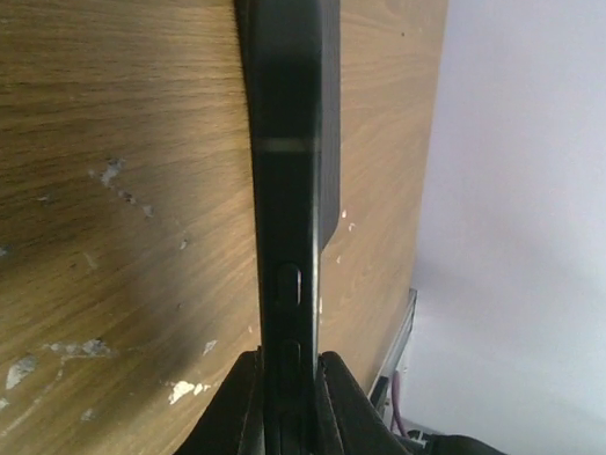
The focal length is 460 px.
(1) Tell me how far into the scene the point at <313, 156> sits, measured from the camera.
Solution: About 65 mm.
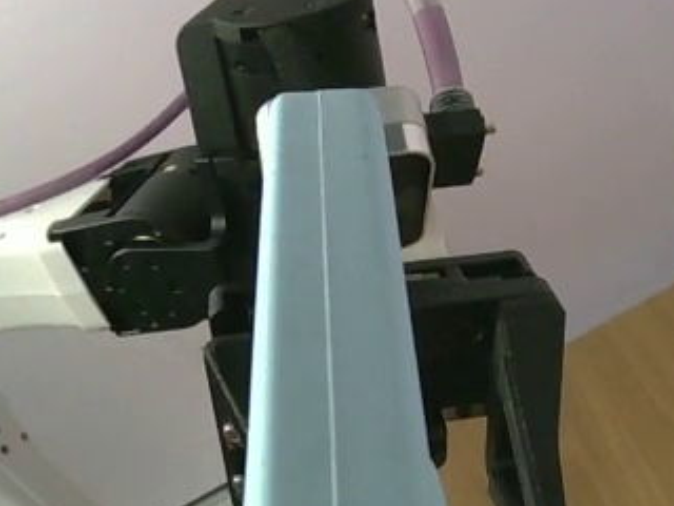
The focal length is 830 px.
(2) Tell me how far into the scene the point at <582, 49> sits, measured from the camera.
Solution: About 744 mm.
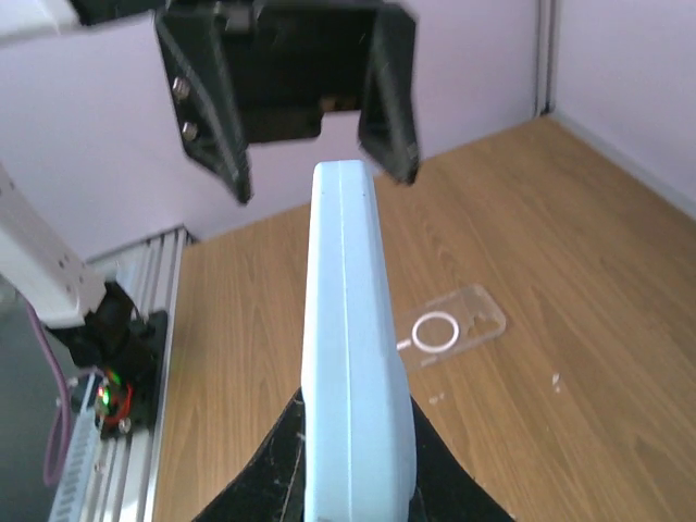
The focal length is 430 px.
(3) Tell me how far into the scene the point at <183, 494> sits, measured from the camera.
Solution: About 452 mm.
